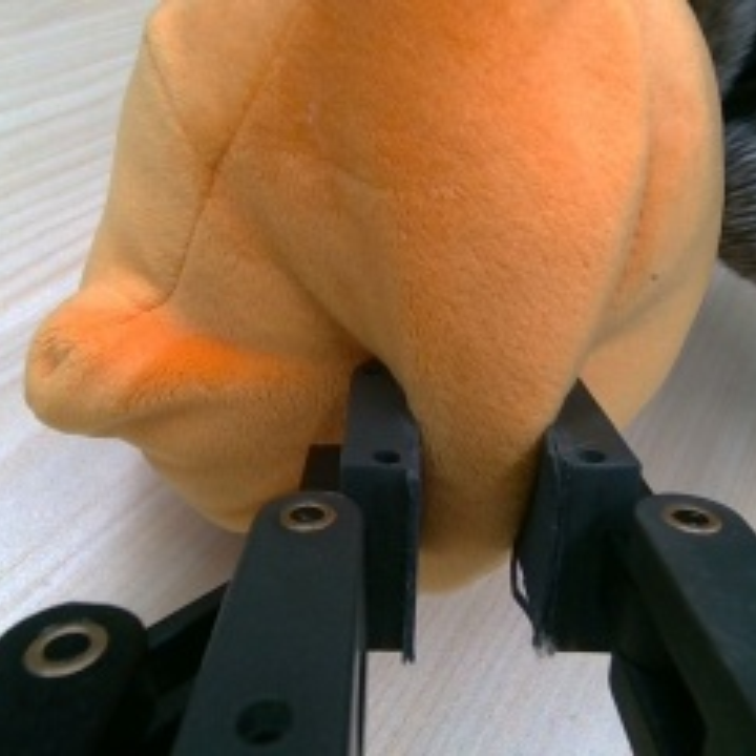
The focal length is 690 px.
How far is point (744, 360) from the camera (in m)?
0.240
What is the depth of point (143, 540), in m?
0.151
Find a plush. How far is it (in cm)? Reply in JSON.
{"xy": [426, 237], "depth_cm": 7.8}
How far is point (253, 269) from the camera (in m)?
0.091
